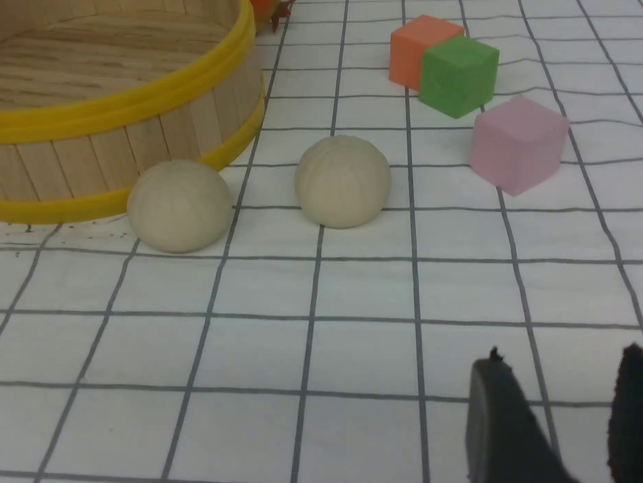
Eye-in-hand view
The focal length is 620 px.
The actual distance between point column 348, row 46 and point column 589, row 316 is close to 29.4 centimetres.
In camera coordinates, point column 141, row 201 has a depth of 31.1 centimetres.
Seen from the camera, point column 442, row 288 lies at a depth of 30.0 centimetres.
